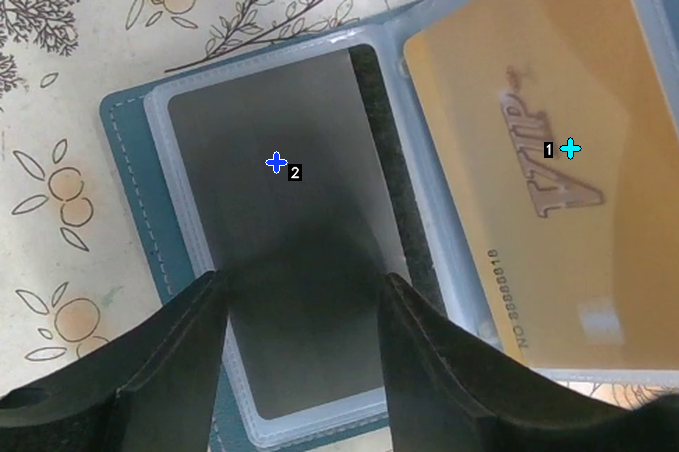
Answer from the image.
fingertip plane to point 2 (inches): 1
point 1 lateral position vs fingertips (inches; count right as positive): 2
